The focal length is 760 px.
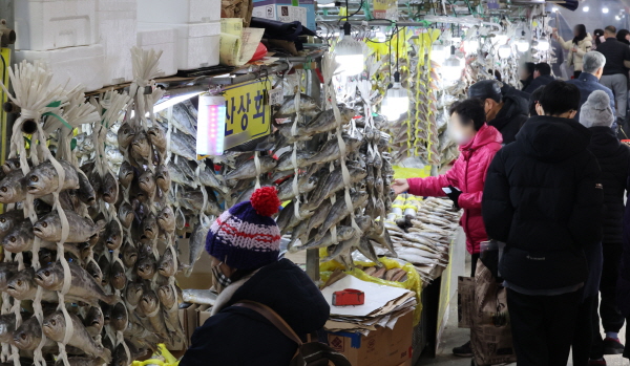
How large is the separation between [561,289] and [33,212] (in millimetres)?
3343

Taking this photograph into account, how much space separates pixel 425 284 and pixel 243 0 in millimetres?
2718

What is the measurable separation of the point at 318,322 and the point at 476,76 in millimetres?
9998

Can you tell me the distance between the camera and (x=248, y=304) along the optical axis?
254cm

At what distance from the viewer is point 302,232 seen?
14.5ft

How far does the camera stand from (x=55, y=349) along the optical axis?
2.06m

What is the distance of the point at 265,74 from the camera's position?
12.2 ft

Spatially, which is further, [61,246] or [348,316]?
[348,316]

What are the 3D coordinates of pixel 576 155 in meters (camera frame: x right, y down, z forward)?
(1.52, -0.16, 4.41)

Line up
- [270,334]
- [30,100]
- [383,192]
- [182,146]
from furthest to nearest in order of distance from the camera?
[383,192] > [182,146] > [270,334] > [30,100]

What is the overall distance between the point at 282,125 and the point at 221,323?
1966mm

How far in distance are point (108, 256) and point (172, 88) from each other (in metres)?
0.77

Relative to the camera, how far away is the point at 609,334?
6.00 metres

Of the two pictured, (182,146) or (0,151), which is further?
(182,146)

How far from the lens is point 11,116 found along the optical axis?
6.59 ft

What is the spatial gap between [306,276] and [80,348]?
2.75 feet

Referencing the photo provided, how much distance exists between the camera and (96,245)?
94.0 inches

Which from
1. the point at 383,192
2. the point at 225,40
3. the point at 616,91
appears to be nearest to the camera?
the point at 225,40

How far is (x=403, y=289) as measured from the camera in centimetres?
493

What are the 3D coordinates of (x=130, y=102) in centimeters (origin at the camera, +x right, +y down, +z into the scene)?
(-60, -26, 245)

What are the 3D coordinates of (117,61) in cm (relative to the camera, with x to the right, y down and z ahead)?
(-63, -39, 242)

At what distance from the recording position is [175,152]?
3.99m
